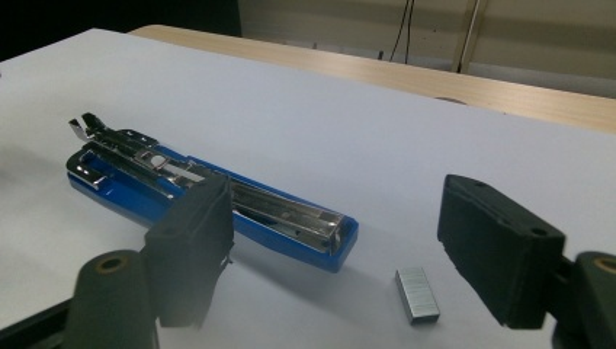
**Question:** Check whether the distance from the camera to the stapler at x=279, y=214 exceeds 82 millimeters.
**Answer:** Yes.

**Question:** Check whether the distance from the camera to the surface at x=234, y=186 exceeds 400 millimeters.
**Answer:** No.

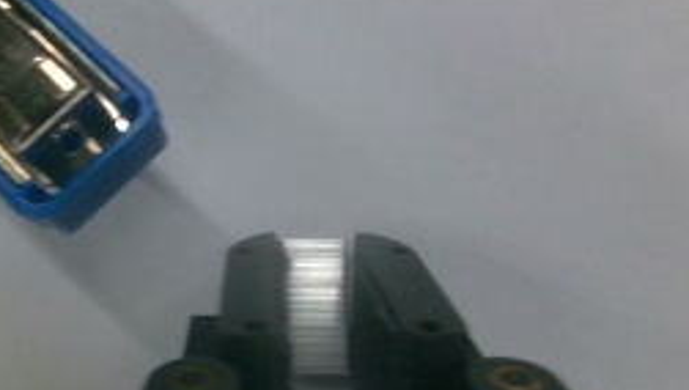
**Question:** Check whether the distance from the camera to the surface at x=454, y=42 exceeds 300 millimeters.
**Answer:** No.

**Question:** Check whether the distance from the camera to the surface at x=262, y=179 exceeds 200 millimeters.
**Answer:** No.

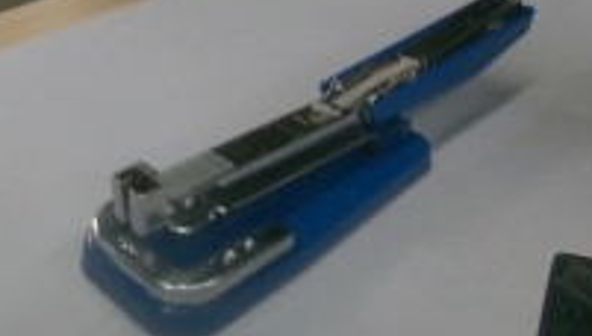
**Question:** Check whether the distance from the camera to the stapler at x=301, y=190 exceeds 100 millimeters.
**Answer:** Yes.

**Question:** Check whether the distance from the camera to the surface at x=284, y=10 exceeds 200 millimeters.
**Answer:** Yes.

